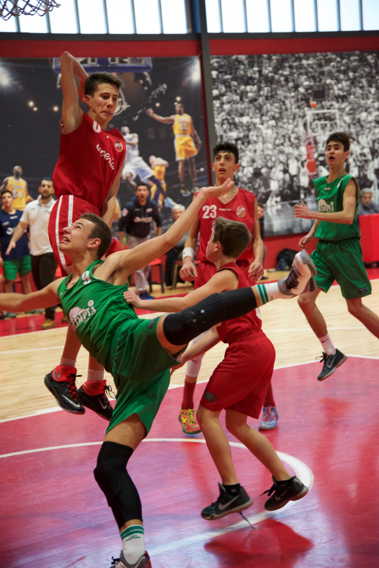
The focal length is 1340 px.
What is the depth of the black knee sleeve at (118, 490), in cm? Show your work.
Edges: (107, 441), (120, 528)
Real size ~ 40.0 cm
Apparent size = sqrt((120 - 107)**2 + (528 - 441)**2) = 88 px
Distance = focal length * real size / apparent size = 1340 * 40.0 / 88 = 609.1 cm
